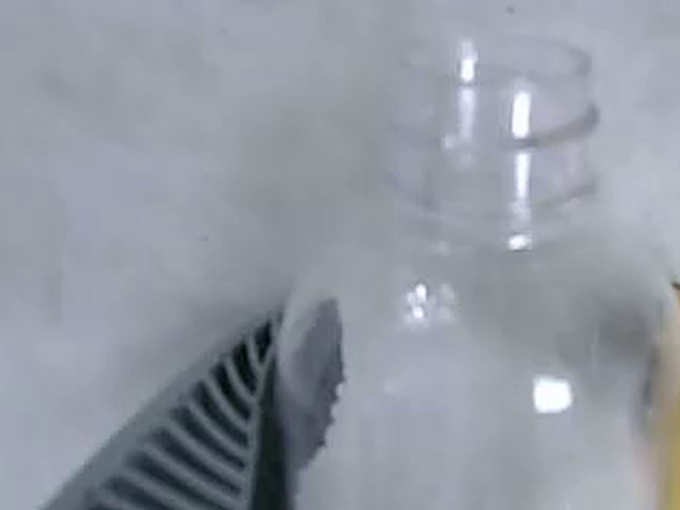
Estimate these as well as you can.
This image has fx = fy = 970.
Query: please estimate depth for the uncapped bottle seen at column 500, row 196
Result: 13cm
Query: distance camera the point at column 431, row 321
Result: 13cm
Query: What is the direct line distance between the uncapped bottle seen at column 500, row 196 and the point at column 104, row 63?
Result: 5cm
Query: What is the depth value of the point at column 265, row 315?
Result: 13cm
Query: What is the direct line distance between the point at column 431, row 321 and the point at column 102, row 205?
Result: 4cm
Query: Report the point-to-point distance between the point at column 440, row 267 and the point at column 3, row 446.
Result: 6cm
